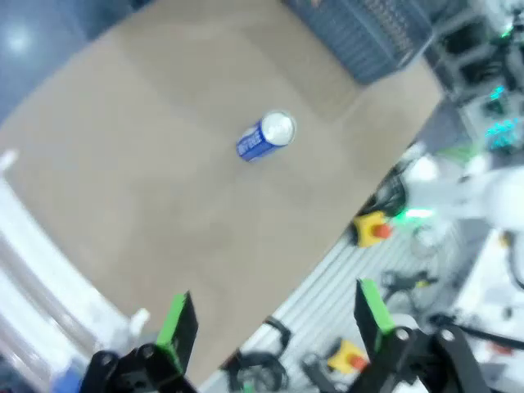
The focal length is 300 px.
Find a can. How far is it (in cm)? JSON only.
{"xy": [272, 133], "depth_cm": 38.6}
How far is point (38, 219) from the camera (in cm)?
38.1
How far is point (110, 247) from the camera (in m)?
0.428
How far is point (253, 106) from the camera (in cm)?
51.8
